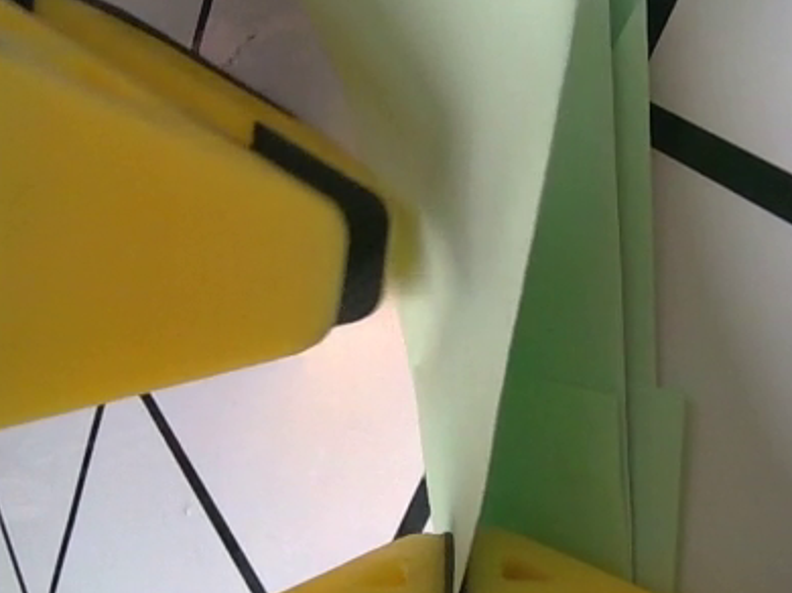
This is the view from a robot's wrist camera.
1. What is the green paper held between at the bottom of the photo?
Two yellow gripper fingers
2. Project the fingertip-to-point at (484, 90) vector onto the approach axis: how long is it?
about 2.3 cm
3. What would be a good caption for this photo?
Yellow robot grippers handle a folded sheet of green paper above a white surface with black lines.
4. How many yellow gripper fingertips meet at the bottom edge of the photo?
Two
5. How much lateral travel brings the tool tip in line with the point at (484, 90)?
0.3 cm to the right
